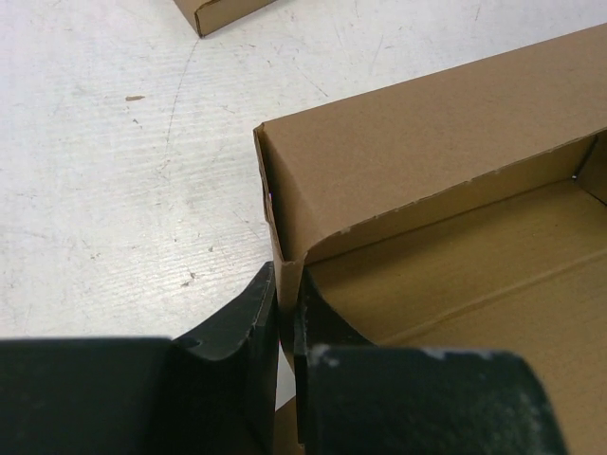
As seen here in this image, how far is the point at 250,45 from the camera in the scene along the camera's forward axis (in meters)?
0.26

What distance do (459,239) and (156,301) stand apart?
0.19m

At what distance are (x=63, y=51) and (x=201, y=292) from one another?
0.629ft

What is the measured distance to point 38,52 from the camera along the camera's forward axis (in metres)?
0.25

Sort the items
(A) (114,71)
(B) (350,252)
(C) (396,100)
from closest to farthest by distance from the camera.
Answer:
1. (C) (396,100)
2. (B) (350,252)
3. (A) (114,71)

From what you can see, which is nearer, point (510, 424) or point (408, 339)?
point (510, 424)

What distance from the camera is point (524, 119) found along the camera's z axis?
4.75 inches

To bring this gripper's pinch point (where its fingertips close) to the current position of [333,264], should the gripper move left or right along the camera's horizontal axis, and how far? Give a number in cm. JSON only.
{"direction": "right", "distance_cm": 2.3}

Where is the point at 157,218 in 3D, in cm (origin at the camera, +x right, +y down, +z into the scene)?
(-9.1, -0.8, 23.6)

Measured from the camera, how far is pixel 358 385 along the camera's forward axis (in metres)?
0.03

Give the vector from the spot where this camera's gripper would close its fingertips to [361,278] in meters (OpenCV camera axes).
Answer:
(0.039, 0.009, 0.064)

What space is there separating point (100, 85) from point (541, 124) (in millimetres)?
258

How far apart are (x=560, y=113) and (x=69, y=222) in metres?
0.26

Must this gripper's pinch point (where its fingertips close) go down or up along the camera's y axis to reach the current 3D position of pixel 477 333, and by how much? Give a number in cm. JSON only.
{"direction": "down", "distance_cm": 3.7}

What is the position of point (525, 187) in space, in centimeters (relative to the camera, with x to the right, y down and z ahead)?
(13.9, -2.8, 23.0)

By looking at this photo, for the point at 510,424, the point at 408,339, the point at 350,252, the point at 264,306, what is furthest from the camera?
the point at 350,252

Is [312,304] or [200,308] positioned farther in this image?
[200,308]

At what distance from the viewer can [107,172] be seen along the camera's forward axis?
239 mm

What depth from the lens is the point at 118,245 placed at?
230mm

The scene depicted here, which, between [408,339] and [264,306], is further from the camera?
[408,339]

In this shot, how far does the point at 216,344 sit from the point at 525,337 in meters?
0.19

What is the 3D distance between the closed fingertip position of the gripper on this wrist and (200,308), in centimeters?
10.0

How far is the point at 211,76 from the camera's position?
257 mm

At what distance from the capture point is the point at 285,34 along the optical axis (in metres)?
0.27

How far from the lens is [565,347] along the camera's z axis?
0.638 ft

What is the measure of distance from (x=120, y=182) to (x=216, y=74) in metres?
0.10

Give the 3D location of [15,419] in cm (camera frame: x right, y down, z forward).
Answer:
(-2.3, 1.5, 2.9)
